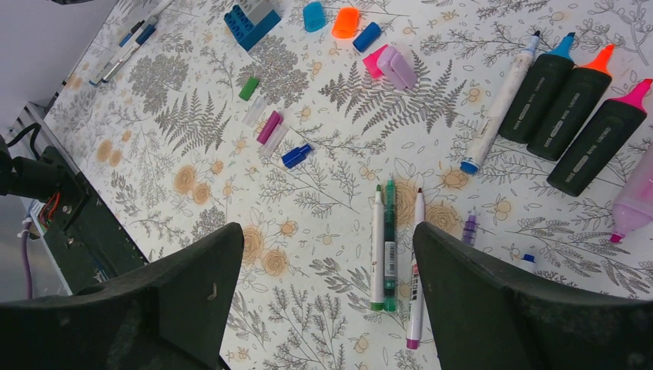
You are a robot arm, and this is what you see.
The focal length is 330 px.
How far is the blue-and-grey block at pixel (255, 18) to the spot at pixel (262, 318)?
roughly 0.362 m
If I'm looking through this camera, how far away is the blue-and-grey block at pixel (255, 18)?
roughly 0.425 m
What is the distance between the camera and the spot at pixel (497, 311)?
roughly 0.075 m
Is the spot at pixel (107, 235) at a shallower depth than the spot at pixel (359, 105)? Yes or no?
no
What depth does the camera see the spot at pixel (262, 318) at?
roughly 0.339 m
